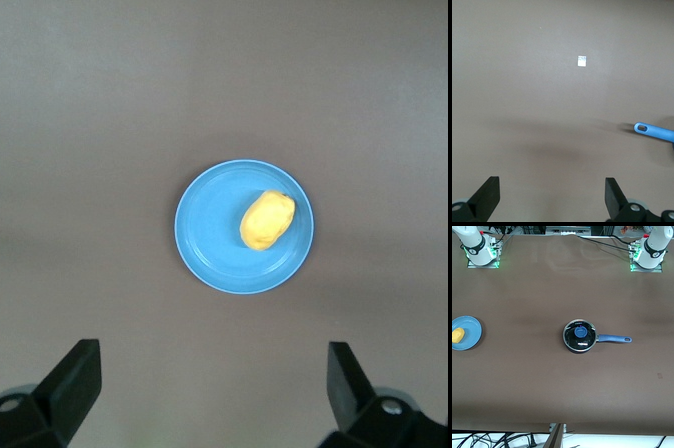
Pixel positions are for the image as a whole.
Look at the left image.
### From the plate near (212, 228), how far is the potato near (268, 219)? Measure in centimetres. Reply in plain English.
It comes to 9.1 centimeters.

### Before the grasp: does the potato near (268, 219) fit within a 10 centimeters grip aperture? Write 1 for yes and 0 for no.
1

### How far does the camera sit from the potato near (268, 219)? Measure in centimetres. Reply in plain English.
It's 53.0 centimeters away.

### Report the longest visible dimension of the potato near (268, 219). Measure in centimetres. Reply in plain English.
Approximately 8.9 centimeters.

